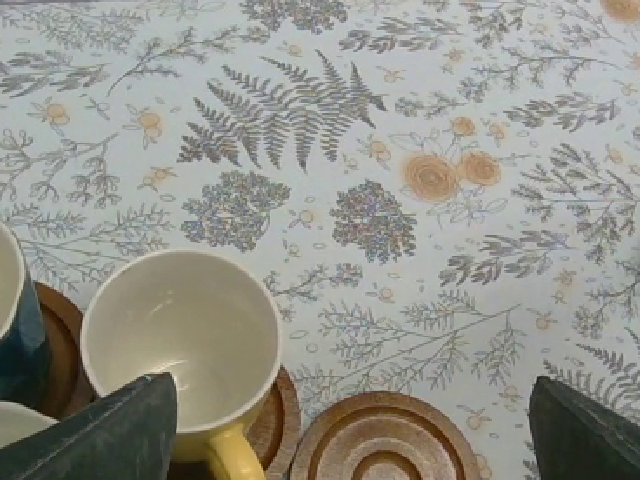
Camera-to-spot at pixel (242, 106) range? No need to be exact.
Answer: 48 centimeters
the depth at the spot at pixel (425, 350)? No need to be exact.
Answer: 42 centimeters
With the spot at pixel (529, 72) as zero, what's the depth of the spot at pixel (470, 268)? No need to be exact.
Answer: -11 centimeters
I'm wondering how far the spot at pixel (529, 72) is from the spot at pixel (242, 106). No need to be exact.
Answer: 24 centimeters
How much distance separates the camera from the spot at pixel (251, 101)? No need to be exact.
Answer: 49 centimeters
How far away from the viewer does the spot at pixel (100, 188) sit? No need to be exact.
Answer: 43 centimeters
